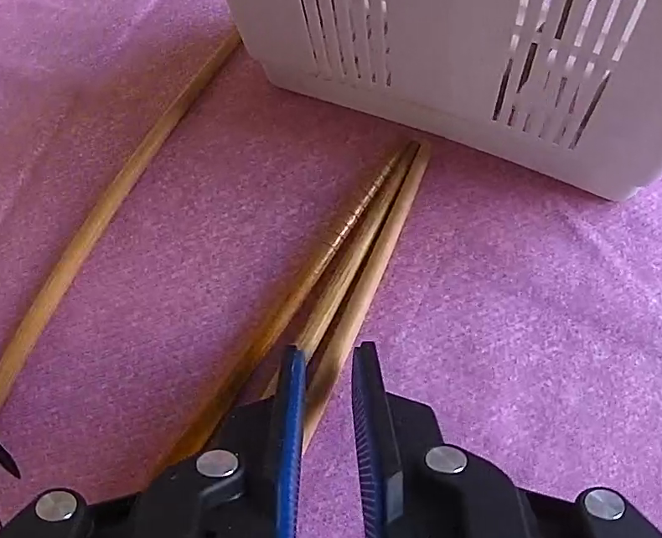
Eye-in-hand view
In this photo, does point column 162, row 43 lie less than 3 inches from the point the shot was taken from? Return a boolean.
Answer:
false
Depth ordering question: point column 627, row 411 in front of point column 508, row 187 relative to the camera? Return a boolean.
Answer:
true
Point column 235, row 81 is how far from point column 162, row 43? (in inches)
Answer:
around 1.7 inches
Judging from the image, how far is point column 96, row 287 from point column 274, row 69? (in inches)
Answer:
around 3.6 inches
